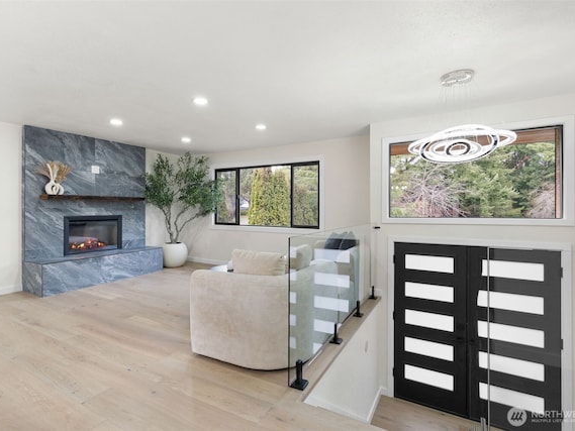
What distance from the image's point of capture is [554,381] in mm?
3046

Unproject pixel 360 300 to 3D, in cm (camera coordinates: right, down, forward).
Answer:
(89, 105, 366)

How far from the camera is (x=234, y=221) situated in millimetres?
6456

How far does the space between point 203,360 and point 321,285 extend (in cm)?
120

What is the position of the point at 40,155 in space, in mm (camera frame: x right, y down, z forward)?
(-3887, -938, 4468)

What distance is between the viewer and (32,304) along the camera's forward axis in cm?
375

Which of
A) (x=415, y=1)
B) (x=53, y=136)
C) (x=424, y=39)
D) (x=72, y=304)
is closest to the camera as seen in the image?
(x=415, y=1)

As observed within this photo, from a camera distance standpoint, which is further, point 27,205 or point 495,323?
point 27,205

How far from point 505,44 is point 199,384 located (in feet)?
10.9

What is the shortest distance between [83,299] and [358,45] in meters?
4.55

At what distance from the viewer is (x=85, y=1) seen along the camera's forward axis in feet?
5.51

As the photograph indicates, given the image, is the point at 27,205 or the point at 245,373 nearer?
the point at 245,373

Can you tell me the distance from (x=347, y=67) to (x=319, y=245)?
1.54 meters

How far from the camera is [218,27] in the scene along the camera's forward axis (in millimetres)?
1948

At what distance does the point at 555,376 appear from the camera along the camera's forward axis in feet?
10.0

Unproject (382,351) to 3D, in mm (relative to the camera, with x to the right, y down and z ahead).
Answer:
(1277, 1847, 4020)

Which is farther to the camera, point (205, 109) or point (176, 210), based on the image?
point (176, 210)

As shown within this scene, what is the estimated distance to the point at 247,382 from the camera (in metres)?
2.19

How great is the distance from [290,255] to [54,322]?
297 centimetres

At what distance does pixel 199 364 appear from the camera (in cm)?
240

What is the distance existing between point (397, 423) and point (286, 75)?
12.9ft

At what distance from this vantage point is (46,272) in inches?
162

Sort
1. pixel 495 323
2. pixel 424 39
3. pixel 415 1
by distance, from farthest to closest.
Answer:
1. pixel 495 323
2. pixel 424 39
3. pixel 415 1
